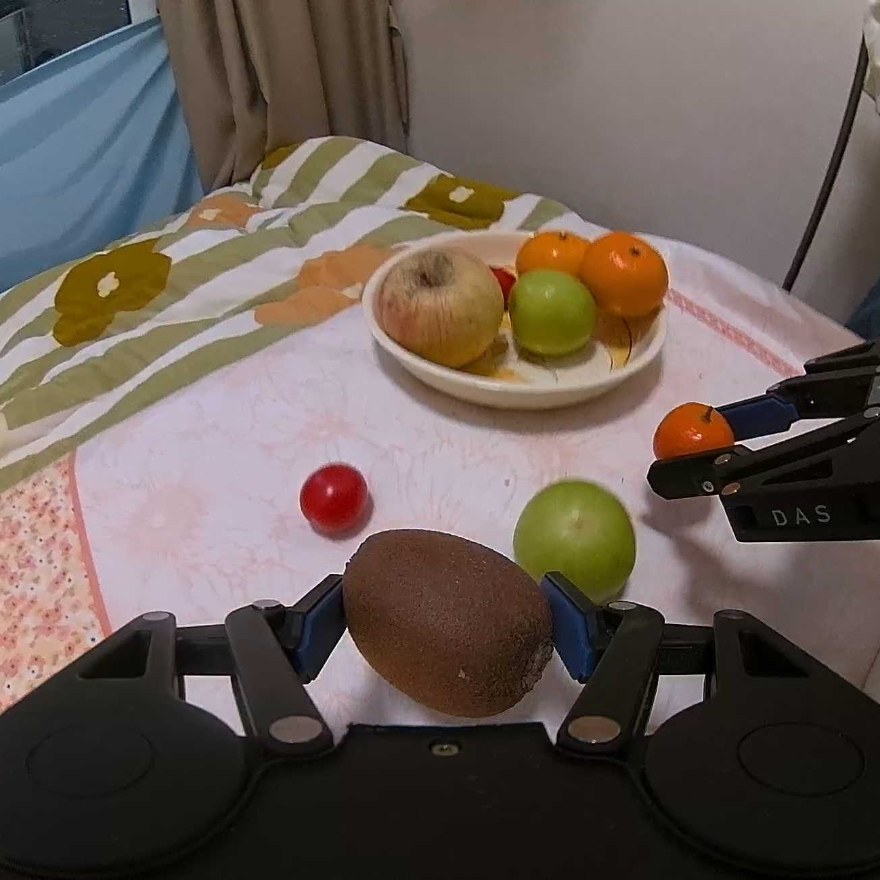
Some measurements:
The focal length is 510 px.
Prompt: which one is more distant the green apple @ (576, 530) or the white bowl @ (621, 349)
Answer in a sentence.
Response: Checking the green apple @ (576, 530) against the white bowl @ (621, 349), the farther from the camera turns out to be the white bowl.

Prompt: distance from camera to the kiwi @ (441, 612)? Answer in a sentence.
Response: The depth of the kiwi @ (441, 612) is 4.9 inches.

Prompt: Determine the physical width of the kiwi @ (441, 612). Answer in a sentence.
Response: From the image, the width of the kiwi @ (441, 612) is estimated at 2.4 inches.

